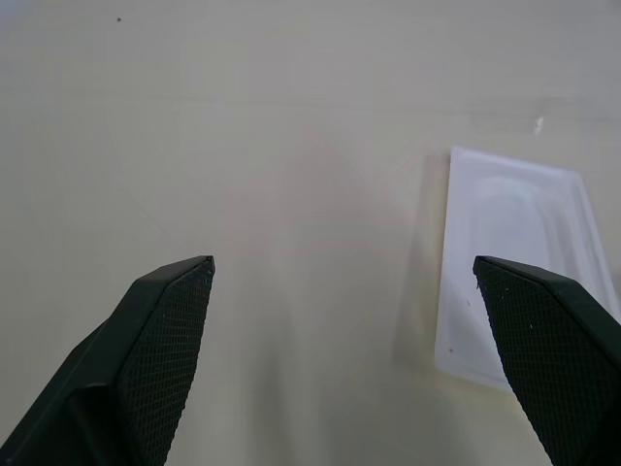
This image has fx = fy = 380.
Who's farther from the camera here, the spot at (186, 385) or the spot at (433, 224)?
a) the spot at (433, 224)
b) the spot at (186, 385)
a)
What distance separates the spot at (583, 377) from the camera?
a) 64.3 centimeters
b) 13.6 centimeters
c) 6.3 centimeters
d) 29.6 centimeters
c)
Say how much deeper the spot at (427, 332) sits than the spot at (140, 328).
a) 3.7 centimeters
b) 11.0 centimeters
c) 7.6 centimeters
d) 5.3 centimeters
b)
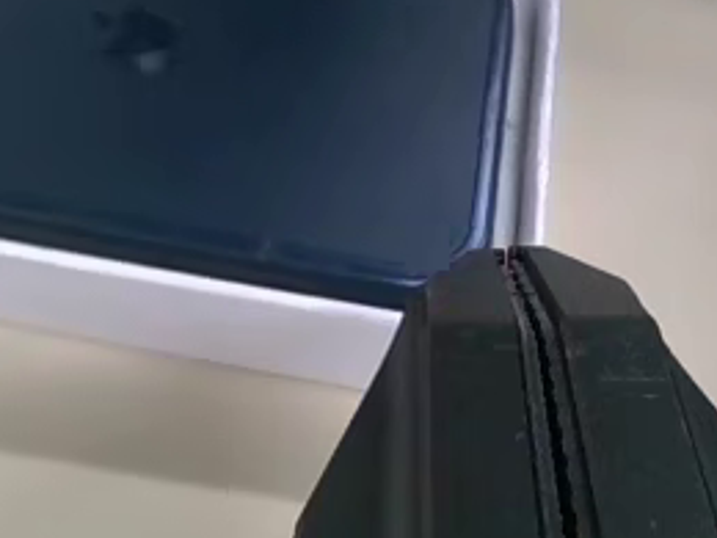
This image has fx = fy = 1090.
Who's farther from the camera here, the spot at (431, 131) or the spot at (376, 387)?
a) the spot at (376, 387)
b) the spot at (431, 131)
b)
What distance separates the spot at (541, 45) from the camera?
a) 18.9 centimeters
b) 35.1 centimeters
a)
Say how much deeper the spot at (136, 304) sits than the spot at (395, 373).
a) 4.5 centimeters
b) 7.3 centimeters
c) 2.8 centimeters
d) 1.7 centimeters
b)
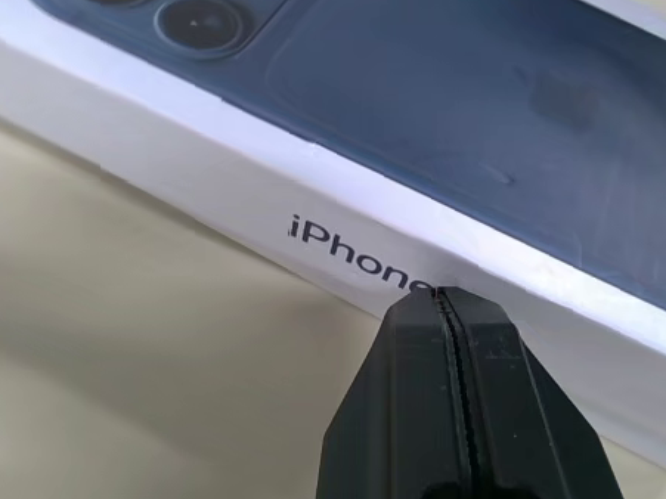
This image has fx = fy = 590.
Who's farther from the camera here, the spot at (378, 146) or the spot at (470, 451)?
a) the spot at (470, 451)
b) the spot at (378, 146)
b)
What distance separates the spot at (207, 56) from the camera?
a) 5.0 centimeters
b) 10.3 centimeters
b)
